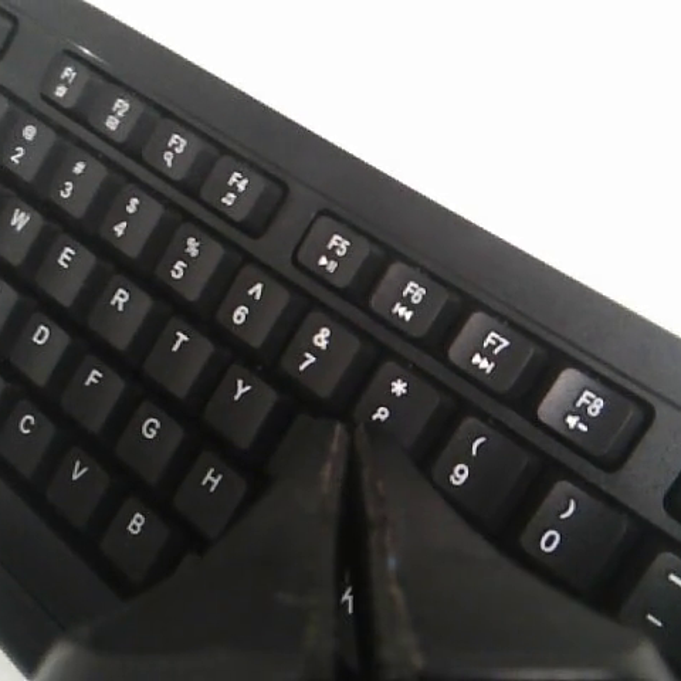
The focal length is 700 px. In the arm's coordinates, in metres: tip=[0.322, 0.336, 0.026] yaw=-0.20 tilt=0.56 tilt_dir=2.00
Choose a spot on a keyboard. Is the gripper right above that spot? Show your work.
Keyboard: pixel (145, 275)
Where the gripper would land: (378, 493)
Offset right in the picture: about -0.058 m
Offset up in the picture: about 0.045 m
Picture right, in the arm's axes = (cos(yaw), sin(yaw)) = (cos(-0.20), sin(-0.20)) = (0.980, -0.199)
Picture up, in the arm's axes = (-sin(yaw), cos(yaw)) = (0.199, 0.980)
Move = offset right * picture right + offset up * picture up = -0.058 * (0.980, -0.199) + 0.045 * (0.199, 0.980) = (-0.048, 0.056) m
Goal = tip + move = (0.322, 0.336) + (-0.048, 0.056) = (0.274, 0.392) m
Length of the move = sqrt((-0.048)^2 + 0.056^2) = 0.074 m
Lined up (within 0.02 m)? 0.074 >= 0.02, so no
